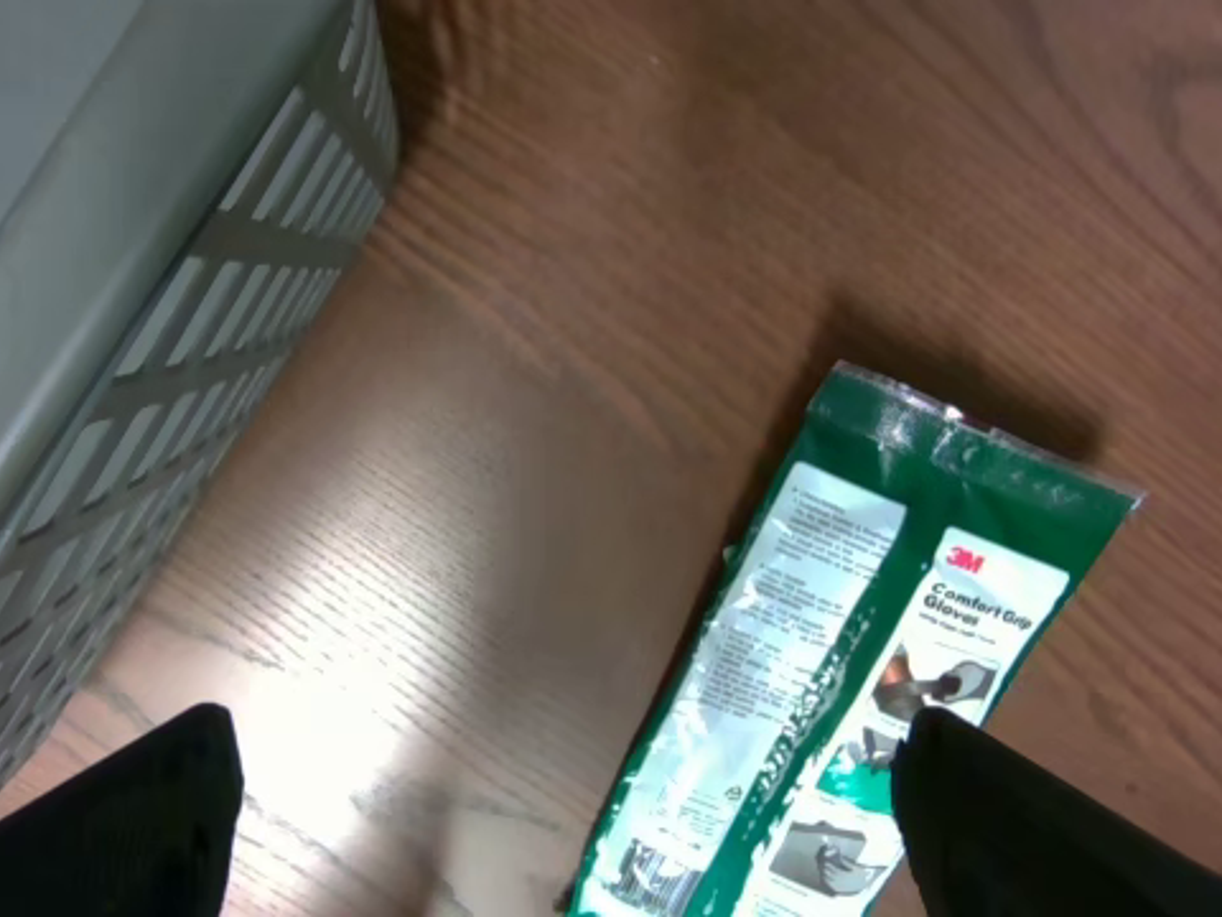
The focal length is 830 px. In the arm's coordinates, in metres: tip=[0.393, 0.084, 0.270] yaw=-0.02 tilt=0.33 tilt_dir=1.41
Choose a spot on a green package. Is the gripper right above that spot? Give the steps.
Green package: pixel (930, 531)
Going straight down, the gripper lands at: (530, 452)
Offset right in the image ≈ 0.166 m
Offset up in the image ≈ -0.027 m
Image right, in the arm's axes = (cos(yaw), sin(yaw)) = (cos(-0.02), sin(-0.02)) = (1.000, -0.020)
Image up, in the arm's axes = (-sin(yaw), cos(yaw)) = (0.020, 1.000)
Move = offset right × image right + offset up × image up = 0.166 × (1.000, -0.020) + (-0.027) × (0.020, 1.000) = (0.165, -0.030) m
Target = tip + move = (0.393, 0.084) + (0.165, -0.030) = (0.558, 0.054) m
Length of the move = √(0.165² + (-0.030)²) = 0.168 m
Lined up (within 0.02 m)? 0.168 ≥ 0.02, so no
